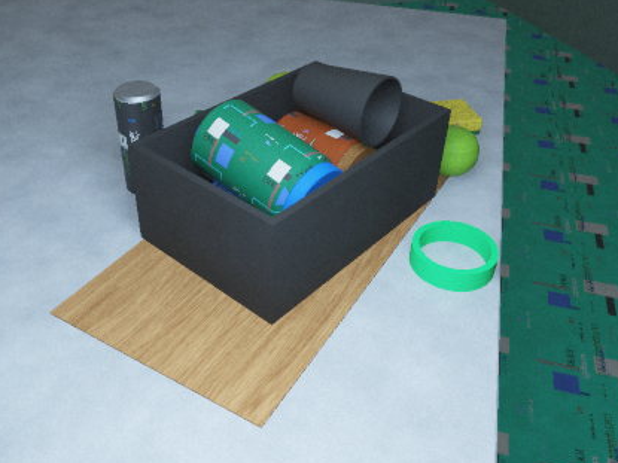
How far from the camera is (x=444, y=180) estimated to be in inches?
33.11

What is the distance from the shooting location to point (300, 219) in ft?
1.908

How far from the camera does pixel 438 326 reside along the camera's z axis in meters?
0.637

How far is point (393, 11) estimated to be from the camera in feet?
4.485

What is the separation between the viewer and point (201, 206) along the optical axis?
0.611 metres

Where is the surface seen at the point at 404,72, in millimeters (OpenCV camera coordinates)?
(164, -275, 1116)

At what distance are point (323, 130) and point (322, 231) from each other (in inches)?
6.88

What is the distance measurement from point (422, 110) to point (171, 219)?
12.42 inches

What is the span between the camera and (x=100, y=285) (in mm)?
657

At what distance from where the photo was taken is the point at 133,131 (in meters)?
0.728

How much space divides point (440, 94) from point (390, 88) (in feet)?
1.118

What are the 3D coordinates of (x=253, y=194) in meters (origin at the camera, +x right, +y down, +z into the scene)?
(-0.054, -0.037, 0.630)

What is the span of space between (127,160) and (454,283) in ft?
1.307

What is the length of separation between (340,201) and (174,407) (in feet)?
0.790

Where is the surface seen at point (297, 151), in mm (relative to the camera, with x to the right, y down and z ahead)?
(-12, -78, 625)

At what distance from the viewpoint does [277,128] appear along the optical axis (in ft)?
2.130

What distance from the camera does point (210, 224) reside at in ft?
2.016

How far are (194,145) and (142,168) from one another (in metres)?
0.058
